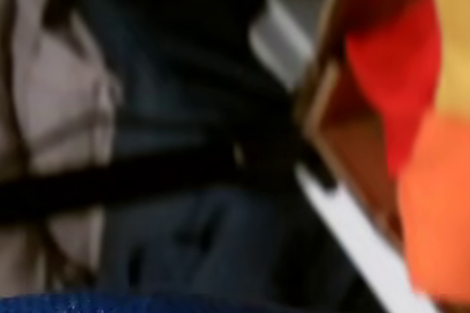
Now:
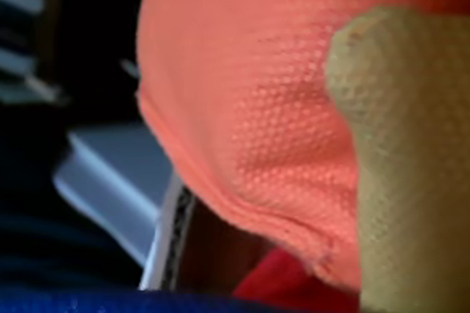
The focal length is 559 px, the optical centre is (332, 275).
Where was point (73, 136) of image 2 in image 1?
out of view
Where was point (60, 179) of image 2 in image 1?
[255, 34]
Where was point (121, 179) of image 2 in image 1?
[304, 37]
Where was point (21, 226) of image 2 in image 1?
[219, 65]
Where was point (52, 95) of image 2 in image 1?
out of view
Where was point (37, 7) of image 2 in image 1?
out of view
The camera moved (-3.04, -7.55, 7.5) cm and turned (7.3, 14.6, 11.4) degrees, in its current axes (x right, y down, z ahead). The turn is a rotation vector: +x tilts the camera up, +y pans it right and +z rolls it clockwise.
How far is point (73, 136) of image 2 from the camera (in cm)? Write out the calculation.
In image 1: out of view, so can't triangulate
Depth by eye ≈ 69.6 cm
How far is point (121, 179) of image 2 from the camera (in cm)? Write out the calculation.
In image 1: (304, 37)
Lens distortion: small
Corrected for the turn = (304, 37) rotated by (-7.3, -14.6, -11.4) degrees = (120, 131)
Disparity in y = 131 - 179 = -48 px
Pixels from centre = 131 - 275 = -144 px
Depth = (focal length · move down - pixels from centre · move ahead) / disparity = (559 · (-7.55) - (-144) · 7.5) / (-48) = (-4220.45 - (-1080)) / (-48) = -3140.45 / (-48) = 65.4 cm
